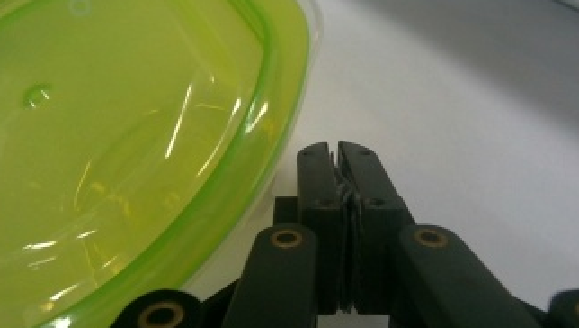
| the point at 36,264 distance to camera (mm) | 113 |
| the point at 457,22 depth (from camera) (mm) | 137 |
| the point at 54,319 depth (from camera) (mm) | 97 |
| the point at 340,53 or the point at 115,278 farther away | point at 340,53 |
